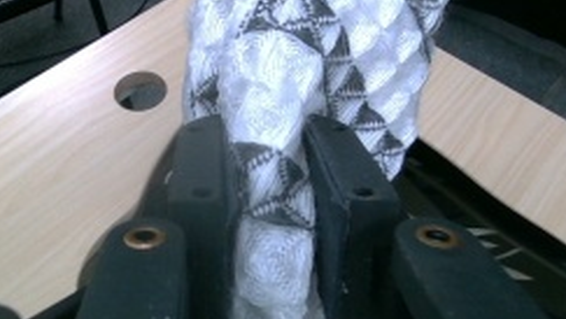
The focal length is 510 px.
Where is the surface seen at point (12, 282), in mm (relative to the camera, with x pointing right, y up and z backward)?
(-194, -89, -347)

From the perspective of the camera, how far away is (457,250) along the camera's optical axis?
7.0cm

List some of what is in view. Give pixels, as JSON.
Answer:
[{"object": "white knitted cloth", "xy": [315, 22]}]

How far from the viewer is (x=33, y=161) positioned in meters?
0.40

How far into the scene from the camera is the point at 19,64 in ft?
4.26

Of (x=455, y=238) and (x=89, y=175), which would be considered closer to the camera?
(x=455, y=238)

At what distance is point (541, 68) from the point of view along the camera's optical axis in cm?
145.0

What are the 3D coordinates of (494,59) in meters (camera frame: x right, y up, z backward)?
(0.573, 0.277, -1.453)

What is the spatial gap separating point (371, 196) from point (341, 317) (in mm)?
21

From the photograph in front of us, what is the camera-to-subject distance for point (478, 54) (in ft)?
4.79

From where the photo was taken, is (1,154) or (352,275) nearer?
(352,275)

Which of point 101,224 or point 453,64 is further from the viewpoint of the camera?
point 453,64

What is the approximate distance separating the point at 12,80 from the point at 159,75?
1007 millimetres

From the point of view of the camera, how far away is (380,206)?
75 millimetres

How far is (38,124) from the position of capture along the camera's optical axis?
0.42 m

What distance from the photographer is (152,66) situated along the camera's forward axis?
472mm

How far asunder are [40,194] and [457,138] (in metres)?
0.36

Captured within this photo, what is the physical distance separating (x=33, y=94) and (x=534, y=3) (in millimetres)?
1250
